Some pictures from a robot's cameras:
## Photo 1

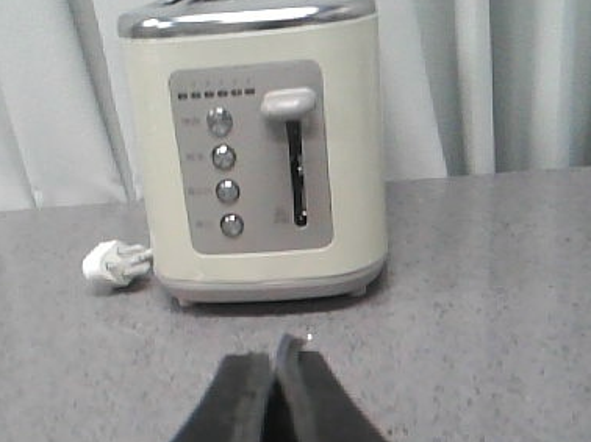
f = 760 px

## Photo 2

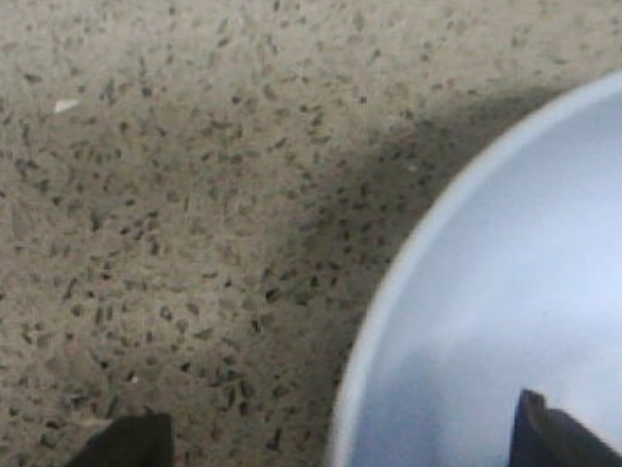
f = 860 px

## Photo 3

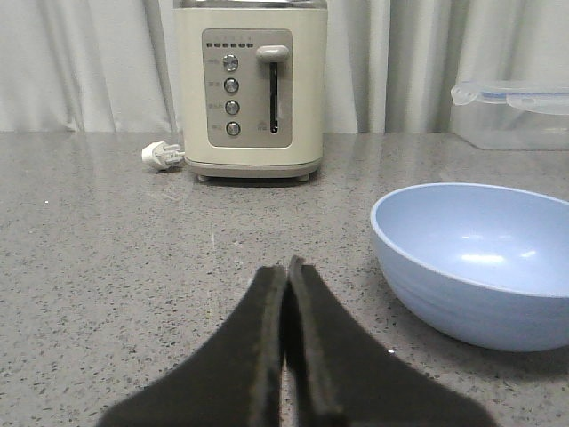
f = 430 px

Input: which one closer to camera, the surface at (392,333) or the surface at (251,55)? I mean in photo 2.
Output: the surface at (392,333)
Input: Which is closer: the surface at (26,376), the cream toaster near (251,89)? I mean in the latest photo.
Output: the surface at (26,376)
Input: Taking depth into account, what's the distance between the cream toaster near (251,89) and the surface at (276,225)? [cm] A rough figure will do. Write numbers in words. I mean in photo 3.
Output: thirteen centimetres
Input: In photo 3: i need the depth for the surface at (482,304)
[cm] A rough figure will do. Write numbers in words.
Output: nineteen centimetres
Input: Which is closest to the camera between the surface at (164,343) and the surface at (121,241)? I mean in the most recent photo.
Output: the surface at (164,343)
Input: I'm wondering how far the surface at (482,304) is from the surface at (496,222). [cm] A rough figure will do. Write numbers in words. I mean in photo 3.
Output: twelve centimetres
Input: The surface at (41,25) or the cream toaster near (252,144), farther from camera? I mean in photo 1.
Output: the surface at (41,25)
